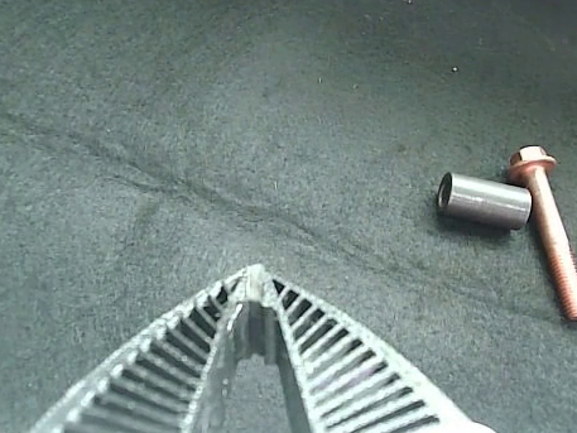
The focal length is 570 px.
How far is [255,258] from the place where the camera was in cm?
19.8

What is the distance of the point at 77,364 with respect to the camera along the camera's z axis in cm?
17.1

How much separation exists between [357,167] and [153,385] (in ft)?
0.491

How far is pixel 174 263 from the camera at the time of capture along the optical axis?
0.628 feet

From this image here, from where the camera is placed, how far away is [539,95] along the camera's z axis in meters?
0.268

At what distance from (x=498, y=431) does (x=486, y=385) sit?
0.046ft

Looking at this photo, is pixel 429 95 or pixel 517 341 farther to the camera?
pixel 429 95

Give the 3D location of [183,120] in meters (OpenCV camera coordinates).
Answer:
(-0.040, -0.037, 0.221)

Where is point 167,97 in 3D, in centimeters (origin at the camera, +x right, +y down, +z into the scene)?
(-4.7, -4.6, 22.4)

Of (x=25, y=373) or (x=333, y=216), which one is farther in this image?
(x=333, y=216)

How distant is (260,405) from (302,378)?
0.281 feet

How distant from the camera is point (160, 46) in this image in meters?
0.237

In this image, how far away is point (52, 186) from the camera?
197mm

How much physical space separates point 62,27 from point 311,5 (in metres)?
0.110

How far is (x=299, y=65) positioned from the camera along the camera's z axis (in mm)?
246

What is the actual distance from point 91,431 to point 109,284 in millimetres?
105

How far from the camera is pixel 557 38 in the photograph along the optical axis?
11.51 inches

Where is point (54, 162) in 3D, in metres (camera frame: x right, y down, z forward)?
(-0.081, -0.019, 0.201)

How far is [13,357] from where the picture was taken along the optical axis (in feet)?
0.554

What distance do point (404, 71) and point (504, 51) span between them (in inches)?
2.36
